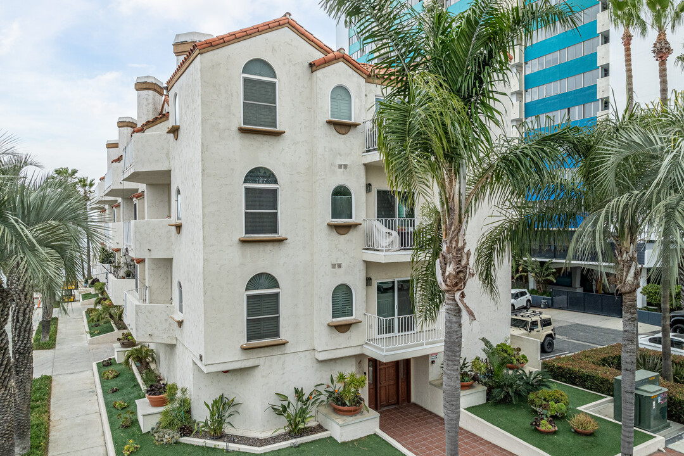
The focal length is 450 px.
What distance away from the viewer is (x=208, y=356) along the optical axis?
11977 mm

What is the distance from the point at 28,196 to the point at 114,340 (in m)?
17.0

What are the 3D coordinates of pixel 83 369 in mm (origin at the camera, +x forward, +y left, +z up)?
(20375, 11642, -6385)

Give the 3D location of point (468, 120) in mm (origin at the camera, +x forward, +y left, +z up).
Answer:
(8039, -2260, 1922)

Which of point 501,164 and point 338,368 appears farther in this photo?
point 338,368

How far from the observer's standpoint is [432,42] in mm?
8828

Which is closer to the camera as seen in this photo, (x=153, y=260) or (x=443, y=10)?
(x=443, y=10)

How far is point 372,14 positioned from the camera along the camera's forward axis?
8891 mm

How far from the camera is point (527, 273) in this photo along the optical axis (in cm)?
3803

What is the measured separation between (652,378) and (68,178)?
17528 millimetres

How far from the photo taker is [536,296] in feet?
116

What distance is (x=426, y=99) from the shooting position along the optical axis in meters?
7.83

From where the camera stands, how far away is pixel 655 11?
59.3 feet

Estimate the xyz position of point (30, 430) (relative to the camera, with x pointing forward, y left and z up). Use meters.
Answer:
(12.69, 8.76, -5.68)

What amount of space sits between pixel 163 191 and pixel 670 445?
18.0 m

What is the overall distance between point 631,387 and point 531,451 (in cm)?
312

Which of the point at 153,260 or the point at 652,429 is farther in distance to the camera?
the point at 153,260

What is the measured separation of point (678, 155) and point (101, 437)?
1622cm

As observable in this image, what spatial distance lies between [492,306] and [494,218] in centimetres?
320

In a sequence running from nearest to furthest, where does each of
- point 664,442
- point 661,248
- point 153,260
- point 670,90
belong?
point 661,248, point 664,442, point 153,260, point 670,90

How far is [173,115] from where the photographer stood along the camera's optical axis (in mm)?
14711

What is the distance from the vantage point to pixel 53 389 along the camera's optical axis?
1772cm

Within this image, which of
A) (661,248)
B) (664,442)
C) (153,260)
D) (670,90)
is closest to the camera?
(661,248)
